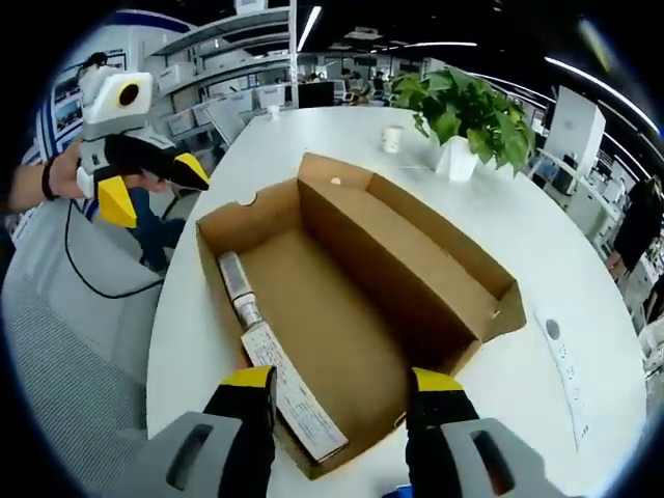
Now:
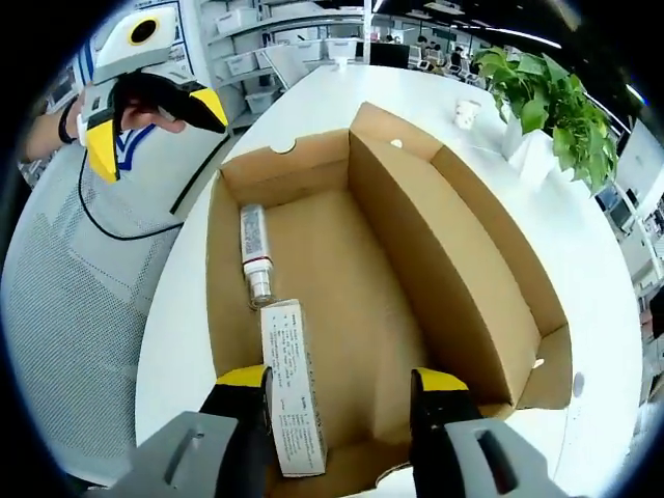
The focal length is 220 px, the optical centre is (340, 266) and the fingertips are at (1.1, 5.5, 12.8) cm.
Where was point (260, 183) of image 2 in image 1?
[232, 233]
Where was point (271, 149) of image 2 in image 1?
[238, 203]
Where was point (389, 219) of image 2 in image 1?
[344, 242]
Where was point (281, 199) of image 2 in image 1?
[250, 244]
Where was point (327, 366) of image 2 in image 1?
[312, 372]
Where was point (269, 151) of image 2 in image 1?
[236, 205]
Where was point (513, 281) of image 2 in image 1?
[462, 269]
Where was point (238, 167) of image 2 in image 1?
[211, 222]
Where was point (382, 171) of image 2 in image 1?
[330, 207]
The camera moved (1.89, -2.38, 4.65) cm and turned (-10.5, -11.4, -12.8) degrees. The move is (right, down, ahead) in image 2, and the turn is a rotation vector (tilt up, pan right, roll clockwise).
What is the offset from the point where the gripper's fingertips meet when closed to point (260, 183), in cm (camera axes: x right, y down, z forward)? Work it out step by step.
Same point in image 1: (232, 233)
Lens distortion: too large to triangulate
Depth by eye ≈ 22.9 cm
Right of the camera ≈ -9.2 cm
Down from the camera ≈ -9.6 cm
Offset = (right, down, depth) - fingertips = (-9.2, -9.6, 22.9) - (1.1, 5.5, 12.8) = (-10.3, -15.1, 10.1) cm
Between the fingers? no
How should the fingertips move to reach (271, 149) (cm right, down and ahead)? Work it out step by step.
Same point in image 1: (238, 203)
Lens distortion: significant, but it mostly cancels in the depth
Corrected for the turn = (238, 203) rotated by (10.5, 11.4, 12.8) degrees = (302, 145)
Parallax in x = 302 - 271 = 31 px
Pixels from centre = 302 - 340 = -38 px
Depth = (focal length · move right - pixels from centre · move ahead) / parallax = (220 · 1.89 - (-38) · 4.65) / 31 = (415.8 - (-176.7)) / 31 = 592.5 / 31 = 19.1 cm
Right of the camera ≈ -7.0 cm
Down from the camera ≈ -11.7 cm
Offset = (right, down, depth) - fingertips = (-7.0, -11.7, 19.1) - (1.1, 5.5, 12.8) = (-8.1, -17.2, 6.3) cm
Between the fingers? no
